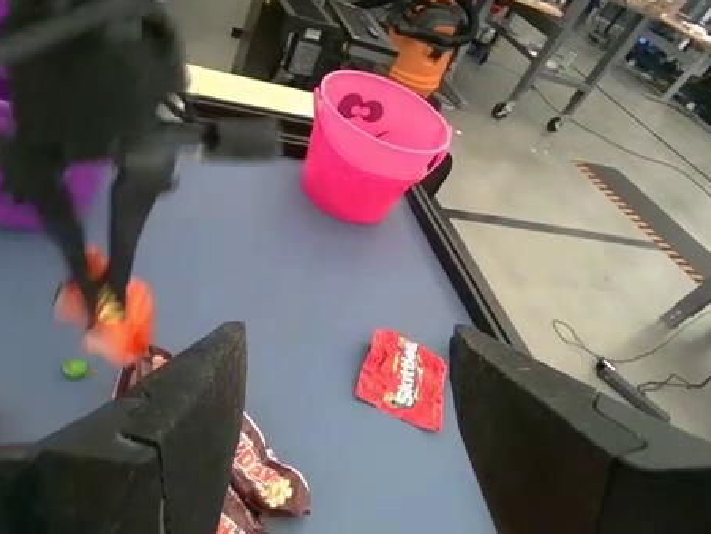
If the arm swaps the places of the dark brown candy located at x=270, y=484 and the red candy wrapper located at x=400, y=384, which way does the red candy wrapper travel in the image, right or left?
left
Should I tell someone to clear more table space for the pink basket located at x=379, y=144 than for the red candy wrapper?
yes
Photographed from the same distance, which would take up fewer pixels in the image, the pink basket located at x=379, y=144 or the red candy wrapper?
the red candy wrapper
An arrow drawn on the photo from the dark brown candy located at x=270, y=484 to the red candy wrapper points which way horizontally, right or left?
right
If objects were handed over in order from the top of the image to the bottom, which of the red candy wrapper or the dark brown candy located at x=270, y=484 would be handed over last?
the dark brown candy
